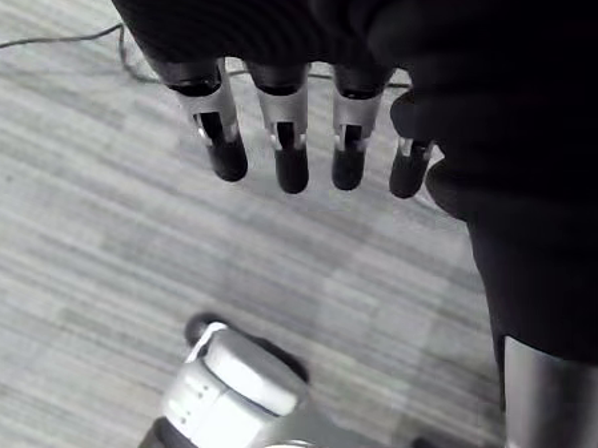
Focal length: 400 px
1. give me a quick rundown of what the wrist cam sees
A black robotic hand with its fingers pointing down fills the top and right of the frame. Below it is a streaky grey floor with a thin dark cable running across near the top. A white and grey mechanical-looking part sits at the bottom.
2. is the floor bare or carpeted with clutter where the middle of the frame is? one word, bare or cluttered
Bare
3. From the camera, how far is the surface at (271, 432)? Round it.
approx. 24 centimeters
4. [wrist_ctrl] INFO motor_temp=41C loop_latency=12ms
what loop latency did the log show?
12 ms
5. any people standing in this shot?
No, there's nobody standing in view.
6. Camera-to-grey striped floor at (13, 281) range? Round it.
approx. 59 centimeters
